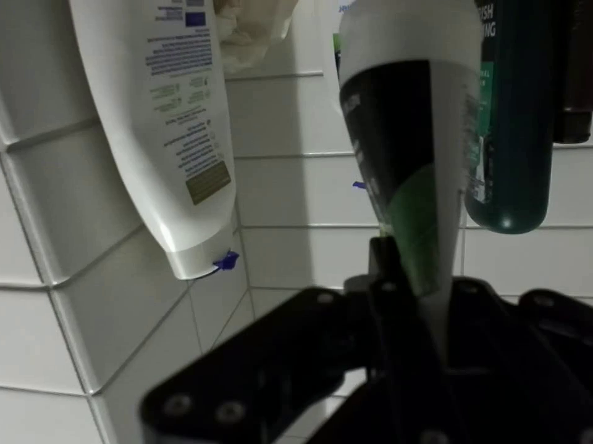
[request] From where the camera stands, is the tube located at <415, 197> or the white bottle located at <174, 135> closer?
[reply] The tube.
[request] From where the camera stands, is the dark green bottle located at <513, 123> or the spot at <15, 74> closer?
[reply] The spot at <15, 74>.
[request] From where the camera stands, is the spot at <388, 30> or the spot at <509, 195> closer?
[reply] The spot at <388, 30>.
